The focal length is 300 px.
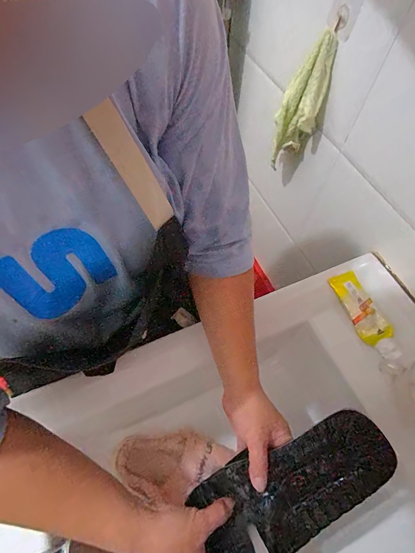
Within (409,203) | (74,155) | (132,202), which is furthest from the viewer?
(409,203)

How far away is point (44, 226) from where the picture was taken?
21.4 centimetres

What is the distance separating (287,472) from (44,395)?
14.62 inches

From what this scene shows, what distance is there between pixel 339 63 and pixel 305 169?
0.704ft

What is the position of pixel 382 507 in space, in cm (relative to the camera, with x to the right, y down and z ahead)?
(23.7, 31.3, 41.0)

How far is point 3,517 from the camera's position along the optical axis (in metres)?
0.28

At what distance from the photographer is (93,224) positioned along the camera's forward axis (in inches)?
9.07

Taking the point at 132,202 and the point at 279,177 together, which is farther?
the point at 279,177

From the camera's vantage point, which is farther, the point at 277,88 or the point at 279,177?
the point at 279,177

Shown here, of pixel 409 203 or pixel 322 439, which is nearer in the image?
pixel 322 439

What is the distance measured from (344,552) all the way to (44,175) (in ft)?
1.81

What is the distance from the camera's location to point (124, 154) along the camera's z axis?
0.655 feet

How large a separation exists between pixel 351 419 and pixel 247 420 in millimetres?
121

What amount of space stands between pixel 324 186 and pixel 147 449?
0.61 metres

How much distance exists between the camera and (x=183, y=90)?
216 mm

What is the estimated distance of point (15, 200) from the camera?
0.20 m

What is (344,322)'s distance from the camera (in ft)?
1.70

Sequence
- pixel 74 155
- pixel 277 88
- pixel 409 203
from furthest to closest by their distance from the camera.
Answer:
pixel 277 88 → pixel 409 203 → pixel 74 155

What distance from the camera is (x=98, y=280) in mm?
260

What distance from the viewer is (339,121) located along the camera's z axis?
1.780 ft

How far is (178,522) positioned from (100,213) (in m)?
0.34

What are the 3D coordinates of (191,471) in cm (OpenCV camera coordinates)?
(-2.5, 31.5, 48.8)

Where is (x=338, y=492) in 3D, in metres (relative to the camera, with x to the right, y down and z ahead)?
(0.148, 0.243, 0.341)
